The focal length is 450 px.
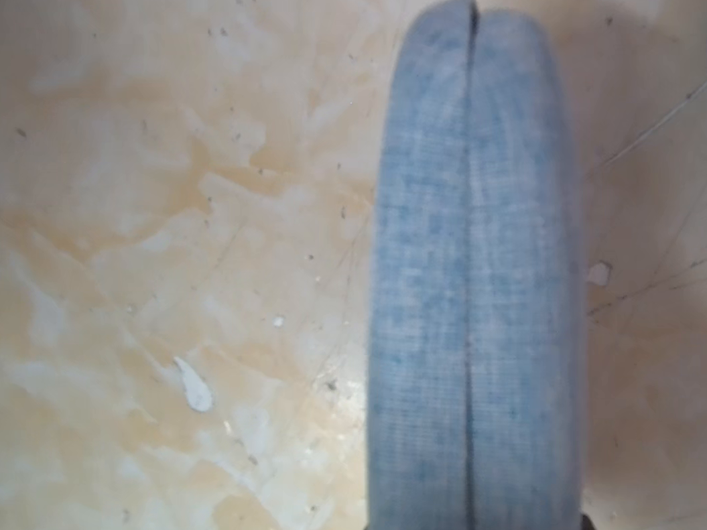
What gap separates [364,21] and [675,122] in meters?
0.085

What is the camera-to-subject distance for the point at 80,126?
0.522ft

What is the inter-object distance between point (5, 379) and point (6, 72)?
87mm

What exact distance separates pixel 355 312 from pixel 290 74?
0.063 m

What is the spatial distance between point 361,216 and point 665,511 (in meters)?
0.112

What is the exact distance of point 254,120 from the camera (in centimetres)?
14.0

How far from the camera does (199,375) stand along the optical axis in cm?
14.8

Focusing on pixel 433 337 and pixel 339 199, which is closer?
pixel 433 337

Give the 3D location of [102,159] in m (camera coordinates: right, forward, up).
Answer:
(-0.070, 0.157, 0.028)

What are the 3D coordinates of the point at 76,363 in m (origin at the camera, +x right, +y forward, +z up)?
(-0.082, 0.162, -0.029)

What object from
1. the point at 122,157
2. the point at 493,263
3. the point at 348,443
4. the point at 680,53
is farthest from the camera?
the point at 122,157

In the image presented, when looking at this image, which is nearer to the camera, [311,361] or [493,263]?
[493,263]

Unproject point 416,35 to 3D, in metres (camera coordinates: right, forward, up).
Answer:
(0.011, 0.075, 0.034)

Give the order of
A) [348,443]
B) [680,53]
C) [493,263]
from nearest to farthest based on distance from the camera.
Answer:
[493,263] → [680,53] → [348,443]

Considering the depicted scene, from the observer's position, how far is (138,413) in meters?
0.155

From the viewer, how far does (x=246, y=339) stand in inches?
5.59

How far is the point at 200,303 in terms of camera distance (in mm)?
147

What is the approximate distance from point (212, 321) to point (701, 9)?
0.152 m

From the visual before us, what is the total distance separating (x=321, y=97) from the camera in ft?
0.435

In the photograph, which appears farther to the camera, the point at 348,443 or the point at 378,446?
the point at 348,443

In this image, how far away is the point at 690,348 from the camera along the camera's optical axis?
98 mm

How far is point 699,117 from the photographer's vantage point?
9.8 cm

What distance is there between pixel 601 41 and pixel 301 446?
0.432 feet
